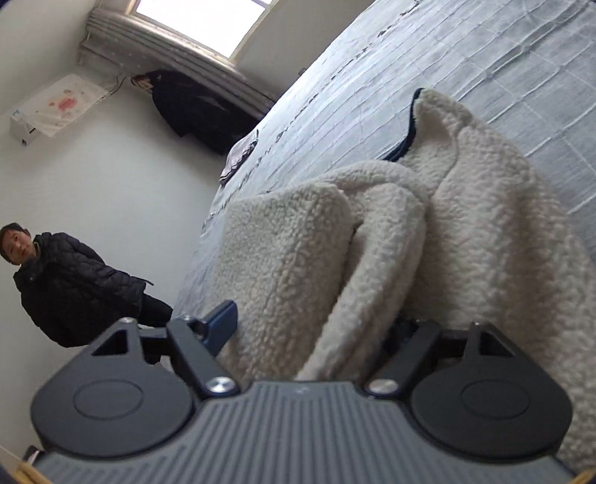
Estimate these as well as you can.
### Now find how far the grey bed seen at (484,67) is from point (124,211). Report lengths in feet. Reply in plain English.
A string stretched from point (124,211) to the grey bed seen at (484,67) would measure 6.6 feet.

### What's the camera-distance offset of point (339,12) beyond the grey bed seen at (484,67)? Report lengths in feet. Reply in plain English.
Depth-wise, point (339,12) exceeds the grey bed seen at (484,67) by 4.7 feet.

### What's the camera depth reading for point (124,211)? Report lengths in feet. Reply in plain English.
Seen from the camera, point (124,211) lies at a depth of 5.3 feet.

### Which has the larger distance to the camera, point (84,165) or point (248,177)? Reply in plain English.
In terms of distance to the camera, between point (84,165) and point (248,177) the larger belongs to point (84,165).

